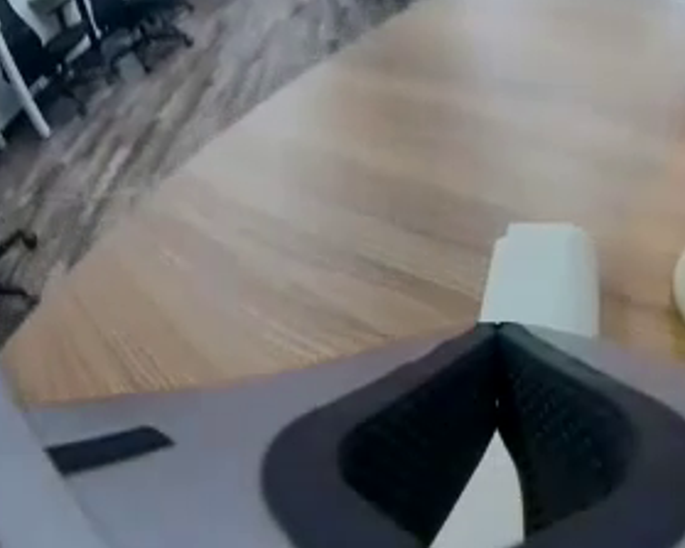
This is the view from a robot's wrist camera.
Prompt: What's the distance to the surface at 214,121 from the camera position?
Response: 1.913 m

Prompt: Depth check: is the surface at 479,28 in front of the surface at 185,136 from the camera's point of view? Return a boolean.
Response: true

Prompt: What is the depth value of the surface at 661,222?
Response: 0.214 m

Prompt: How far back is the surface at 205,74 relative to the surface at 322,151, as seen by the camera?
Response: 1.937 m

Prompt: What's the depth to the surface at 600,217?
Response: 0.236 m

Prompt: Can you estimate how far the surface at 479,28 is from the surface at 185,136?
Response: 1.789 m

